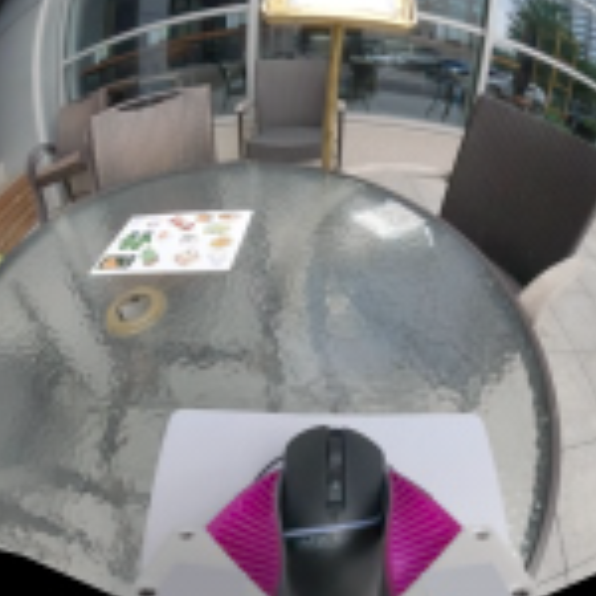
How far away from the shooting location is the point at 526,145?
2.593 feet

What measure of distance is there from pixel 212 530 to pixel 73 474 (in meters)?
0.224

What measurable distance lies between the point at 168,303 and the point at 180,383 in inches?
4.42

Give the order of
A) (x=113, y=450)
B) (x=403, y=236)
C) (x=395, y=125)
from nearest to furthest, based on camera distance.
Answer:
(x=113, y=450) → (x=403, y=236) → (x=395, y=125)

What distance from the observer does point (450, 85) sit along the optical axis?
2255mm

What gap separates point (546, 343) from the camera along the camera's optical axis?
130.0 centimetres

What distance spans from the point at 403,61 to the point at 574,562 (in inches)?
127.11

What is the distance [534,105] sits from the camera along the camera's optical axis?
2.167 m

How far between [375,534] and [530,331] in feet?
1.089

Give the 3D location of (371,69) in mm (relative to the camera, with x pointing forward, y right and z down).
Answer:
(2302, 527, -1870)

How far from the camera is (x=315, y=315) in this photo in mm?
355

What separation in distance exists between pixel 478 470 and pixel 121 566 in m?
0.289

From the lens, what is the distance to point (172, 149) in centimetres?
119.8

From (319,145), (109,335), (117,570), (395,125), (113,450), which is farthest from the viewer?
(395,125)

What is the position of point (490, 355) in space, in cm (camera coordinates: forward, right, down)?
(31.0, 19.4, 5.4)

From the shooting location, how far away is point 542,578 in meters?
0.577

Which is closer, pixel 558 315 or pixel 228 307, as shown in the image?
pixel 228 307

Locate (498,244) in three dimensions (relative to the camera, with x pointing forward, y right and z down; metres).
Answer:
(0.941, 0.612, -0.184)

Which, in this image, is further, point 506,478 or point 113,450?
point 113,450

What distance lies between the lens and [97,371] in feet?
0.997

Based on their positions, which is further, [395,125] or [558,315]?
[395,125]

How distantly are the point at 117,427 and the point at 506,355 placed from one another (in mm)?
382

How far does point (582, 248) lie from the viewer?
1997 millimetres
